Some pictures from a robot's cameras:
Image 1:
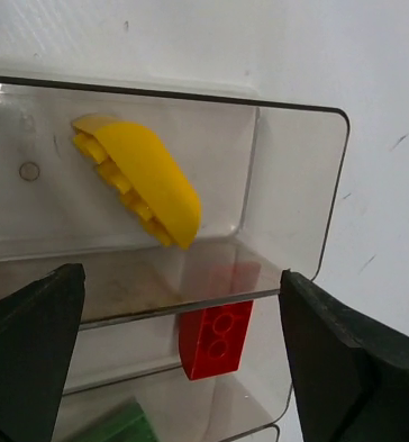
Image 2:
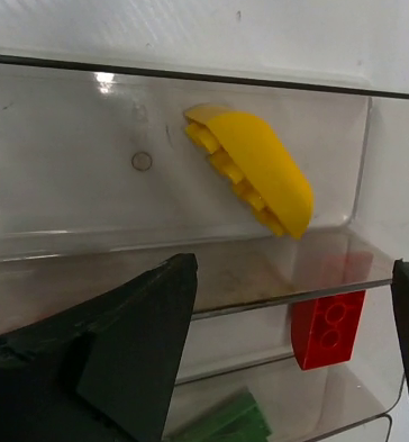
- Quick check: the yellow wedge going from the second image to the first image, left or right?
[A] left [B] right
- A
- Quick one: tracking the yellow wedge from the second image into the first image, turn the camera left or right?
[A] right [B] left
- B
